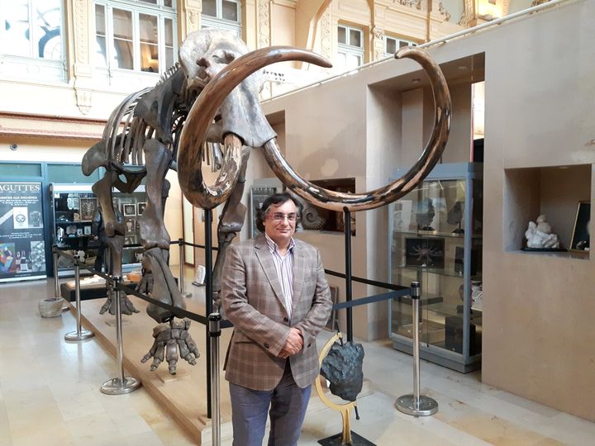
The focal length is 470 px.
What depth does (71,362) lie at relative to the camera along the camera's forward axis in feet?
15.0

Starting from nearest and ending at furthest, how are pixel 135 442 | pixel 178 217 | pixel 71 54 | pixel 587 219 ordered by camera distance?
1. pixel 135 442
2. pixel 587 219
3. pixel 71 54
4. pixel 178 217

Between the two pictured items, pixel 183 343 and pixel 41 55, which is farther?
pixel 41 55

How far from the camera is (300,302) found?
2162 millimetres

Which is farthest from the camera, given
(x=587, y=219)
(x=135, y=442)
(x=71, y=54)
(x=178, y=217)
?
(x=178, y=217)

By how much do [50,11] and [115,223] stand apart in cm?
673

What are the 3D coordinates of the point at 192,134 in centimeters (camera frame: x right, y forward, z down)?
(-47, 208, -39)

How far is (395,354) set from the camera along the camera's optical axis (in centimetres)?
482

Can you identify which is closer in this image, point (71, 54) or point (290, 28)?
point (71, 54)

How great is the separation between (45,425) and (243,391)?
6.89 ft

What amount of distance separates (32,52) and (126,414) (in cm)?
857

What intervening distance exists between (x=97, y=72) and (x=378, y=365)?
8.47 metres

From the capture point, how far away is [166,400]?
3.51m

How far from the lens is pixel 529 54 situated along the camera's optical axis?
11.8ft

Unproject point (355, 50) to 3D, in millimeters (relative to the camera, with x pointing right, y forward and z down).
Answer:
(1595, 12867, -4716)

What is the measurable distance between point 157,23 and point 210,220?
9.28m

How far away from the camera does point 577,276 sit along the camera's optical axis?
3.38 metres

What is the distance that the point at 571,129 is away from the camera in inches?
132

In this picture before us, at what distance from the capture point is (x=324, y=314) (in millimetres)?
2191

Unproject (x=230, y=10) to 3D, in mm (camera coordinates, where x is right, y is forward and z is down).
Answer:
(-1607, 11359, -5142)

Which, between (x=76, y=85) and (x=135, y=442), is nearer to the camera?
(x=135, y=442)

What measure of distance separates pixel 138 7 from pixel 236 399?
10440mm

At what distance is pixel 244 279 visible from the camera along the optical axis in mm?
2092
